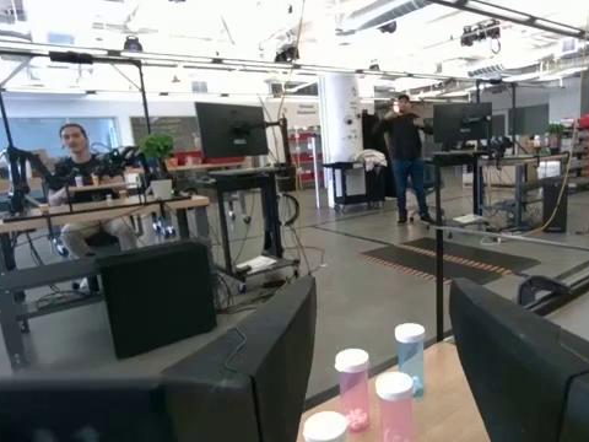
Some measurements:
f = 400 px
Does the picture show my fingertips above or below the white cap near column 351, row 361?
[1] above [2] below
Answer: [1]
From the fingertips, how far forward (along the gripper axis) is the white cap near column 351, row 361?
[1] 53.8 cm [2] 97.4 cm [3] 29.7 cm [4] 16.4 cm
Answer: [4]
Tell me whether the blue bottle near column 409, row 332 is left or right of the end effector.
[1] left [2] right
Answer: [2]
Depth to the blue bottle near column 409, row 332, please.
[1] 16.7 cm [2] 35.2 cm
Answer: [2]
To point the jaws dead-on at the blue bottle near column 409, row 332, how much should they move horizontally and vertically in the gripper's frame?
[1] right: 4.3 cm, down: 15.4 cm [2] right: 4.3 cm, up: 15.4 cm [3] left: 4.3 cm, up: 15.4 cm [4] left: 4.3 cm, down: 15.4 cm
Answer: [1]
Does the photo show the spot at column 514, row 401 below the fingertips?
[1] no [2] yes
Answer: [2]
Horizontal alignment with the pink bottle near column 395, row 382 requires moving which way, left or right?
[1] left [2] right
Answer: [2]
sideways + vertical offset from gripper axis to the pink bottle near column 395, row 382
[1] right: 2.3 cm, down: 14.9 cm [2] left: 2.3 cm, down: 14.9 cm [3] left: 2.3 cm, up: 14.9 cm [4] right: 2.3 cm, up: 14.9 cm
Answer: [1]
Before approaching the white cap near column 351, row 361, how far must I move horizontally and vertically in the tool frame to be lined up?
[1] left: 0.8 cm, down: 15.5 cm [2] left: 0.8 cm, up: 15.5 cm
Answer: [1]
